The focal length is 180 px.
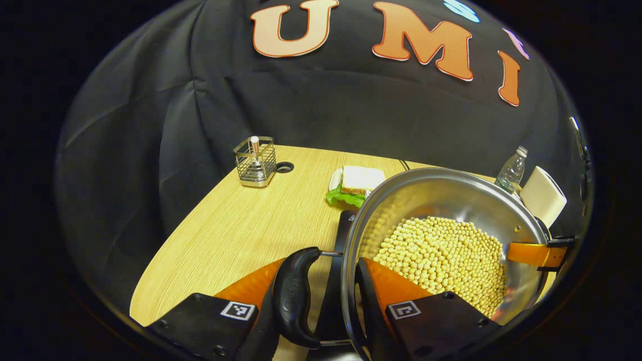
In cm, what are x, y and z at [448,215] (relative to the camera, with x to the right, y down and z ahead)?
(18.7, 5.8, 20.9)

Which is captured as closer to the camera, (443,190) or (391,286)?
(391,286)

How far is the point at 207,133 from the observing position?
62.9 cm

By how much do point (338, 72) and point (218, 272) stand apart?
64.0cm

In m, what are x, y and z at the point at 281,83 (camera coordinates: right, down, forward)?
(-0.131, -0.367, 0.510)

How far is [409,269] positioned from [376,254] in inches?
1.73

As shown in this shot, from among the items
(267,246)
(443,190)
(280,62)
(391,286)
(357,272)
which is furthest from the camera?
(280,62)

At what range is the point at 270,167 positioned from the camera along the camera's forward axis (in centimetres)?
45.4

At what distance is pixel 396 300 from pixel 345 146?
0.589m

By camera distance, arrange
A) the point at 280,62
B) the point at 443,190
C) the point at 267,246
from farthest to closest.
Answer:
the point at 280,62
the point at 267,246
the point at 443,190

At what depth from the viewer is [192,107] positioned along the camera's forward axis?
520mm

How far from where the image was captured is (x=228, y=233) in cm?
31.0

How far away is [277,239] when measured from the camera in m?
0.311

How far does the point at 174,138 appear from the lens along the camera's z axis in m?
0.487

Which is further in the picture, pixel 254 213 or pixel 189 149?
pixel 189 149

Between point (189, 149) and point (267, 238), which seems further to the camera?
point (189, 149)

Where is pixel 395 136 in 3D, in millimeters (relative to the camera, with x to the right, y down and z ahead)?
(250, -166, 546)

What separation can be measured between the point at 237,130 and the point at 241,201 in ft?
1.421

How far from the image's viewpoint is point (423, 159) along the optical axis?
1.861 feet

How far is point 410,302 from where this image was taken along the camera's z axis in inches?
2.51

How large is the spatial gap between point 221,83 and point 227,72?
0.177 ft

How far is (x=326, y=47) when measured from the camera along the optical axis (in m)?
0.401

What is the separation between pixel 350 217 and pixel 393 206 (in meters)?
0.140
